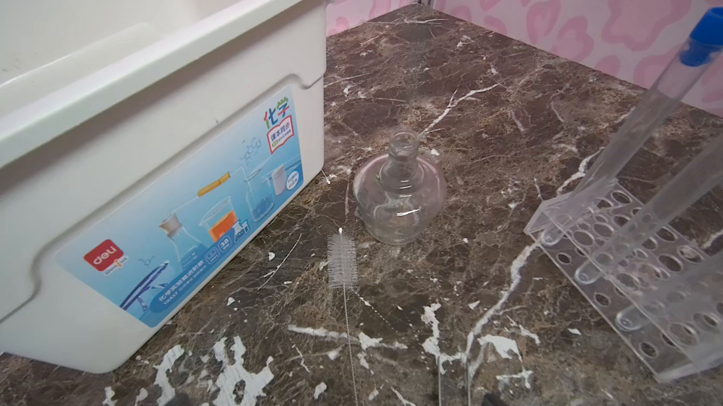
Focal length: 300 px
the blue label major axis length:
179 millimeters
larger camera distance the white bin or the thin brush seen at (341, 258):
The thin brush
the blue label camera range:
192 millimeters
